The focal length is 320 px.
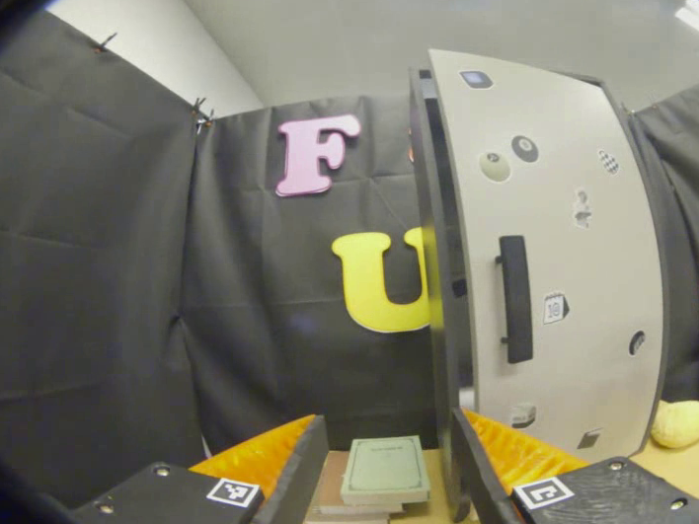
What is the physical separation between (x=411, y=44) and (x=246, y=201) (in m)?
1.923

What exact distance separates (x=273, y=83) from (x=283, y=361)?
259.0 centimetres

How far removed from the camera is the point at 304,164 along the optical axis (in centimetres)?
101.9

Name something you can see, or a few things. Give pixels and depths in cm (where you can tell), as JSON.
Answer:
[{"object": "cabinet door", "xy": [569, 294], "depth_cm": 30.2}, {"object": "dark vertical handle", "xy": [516, 298]}]

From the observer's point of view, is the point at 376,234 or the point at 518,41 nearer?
the point at 376,234

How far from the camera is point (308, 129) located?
1.058 meters

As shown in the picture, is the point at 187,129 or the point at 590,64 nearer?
the point at 187,129

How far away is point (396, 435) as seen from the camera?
0.801 m

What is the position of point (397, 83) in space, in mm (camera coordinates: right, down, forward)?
(362, -1746, 2283)

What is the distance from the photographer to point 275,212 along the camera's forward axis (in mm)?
984

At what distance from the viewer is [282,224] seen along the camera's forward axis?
0.970 meters

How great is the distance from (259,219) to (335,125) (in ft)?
1.552

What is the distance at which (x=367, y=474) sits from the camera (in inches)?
21.58

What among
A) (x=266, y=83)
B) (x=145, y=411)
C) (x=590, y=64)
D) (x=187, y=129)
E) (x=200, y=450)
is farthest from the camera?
(x=266, y=83)

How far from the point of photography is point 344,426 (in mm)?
837

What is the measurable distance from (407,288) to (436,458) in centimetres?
57.9

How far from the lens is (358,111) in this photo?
1072 mm

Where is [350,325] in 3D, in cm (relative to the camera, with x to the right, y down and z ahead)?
(0.2, 20.2, 86.9)
